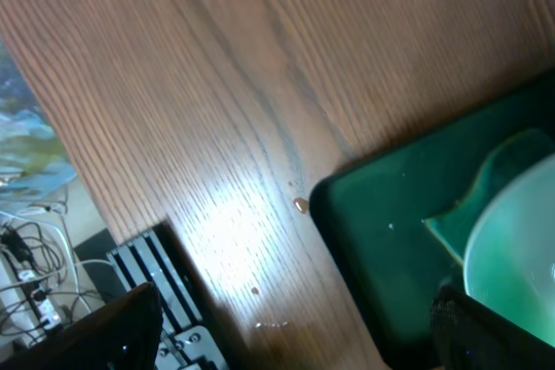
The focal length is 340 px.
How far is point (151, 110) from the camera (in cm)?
32.9
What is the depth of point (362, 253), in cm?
31.5
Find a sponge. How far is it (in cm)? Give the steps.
Pixel: (484, 190)
Edge pixels: (441, 244), (548, 136)
Size in the image = sqrt((548 - 441)^2 + (244 - 136)^2) = 152 px
Physical size ≈ 11.8 cm
Depth = focal length * physical size / size in the image = 340 * 11.8 / 152 = 26.4 cm
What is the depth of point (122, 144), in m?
0.336
